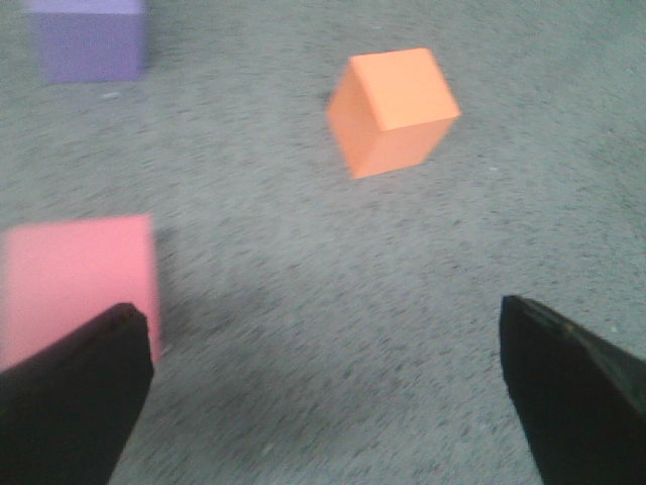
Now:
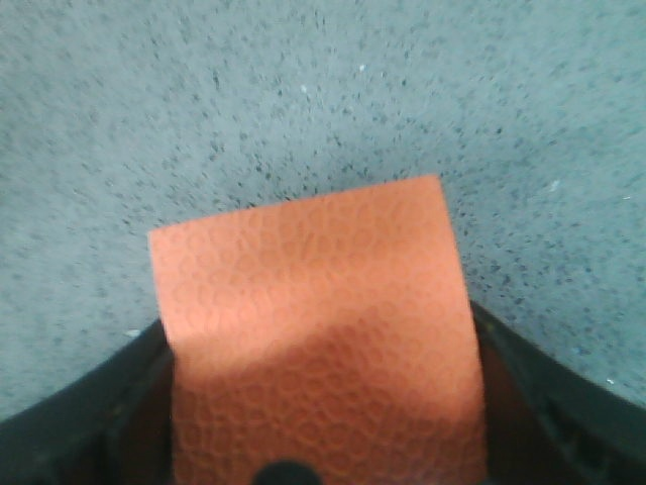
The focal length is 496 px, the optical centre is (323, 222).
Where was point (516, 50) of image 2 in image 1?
[431, 26]
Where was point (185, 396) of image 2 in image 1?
on the gripper
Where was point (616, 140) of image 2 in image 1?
[476, 71]
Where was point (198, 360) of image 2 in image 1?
moved
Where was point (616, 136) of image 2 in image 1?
[475, 69]
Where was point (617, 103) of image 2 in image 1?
[475, 56]
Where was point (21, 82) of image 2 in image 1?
out of view
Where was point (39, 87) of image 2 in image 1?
out of view
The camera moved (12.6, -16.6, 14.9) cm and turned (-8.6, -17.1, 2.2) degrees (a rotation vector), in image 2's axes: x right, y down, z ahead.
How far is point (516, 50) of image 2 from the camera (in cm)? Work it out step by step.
In image 1: (431, 26)
Lens distortion: small
With the camera's turn undone = (431, 26) rotated by (8.6, 17.1, -2.2) degrees = (608, -107)
Parallax in y = -107 − 50 = -157 px
Pixels from centre = -107 − 222 = -329 px
Depth = (focal length × move down − pixels from centre × move ahead) ÷ parallax = (496 × (-16.6) − (-329) × 14.9) ÷ (-157) = (-8233.6 − (-4902.1)) ÷ (-157) = -3331.5 ÷ (-157) = 21.2 cm
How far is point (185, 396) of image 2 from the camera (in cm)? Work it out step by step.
In image 1: it moves with the camera, so can't triangulate
Depth by eye ≈ 7.4 cm
